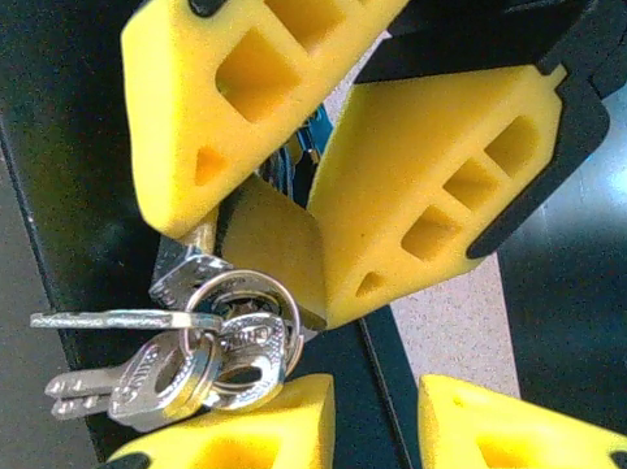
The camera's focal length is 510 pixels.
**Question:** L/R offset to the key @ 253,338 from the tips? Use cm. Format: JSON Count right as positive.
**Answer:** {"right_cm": -1.9}

